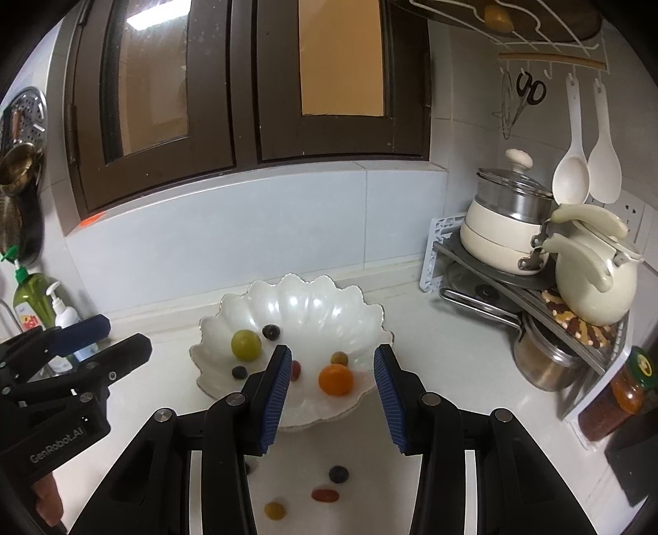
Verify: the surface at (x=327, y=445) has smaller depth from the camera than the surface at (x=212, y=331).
Yes

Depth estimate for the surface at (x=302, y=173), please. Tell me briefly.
37.7 centimeters.

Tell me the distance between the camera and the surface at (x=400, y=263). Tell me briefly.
Depth: 53.1 centimeters.

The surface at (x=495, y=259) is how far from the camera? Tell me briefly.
Depth: 33.2 centimeters.

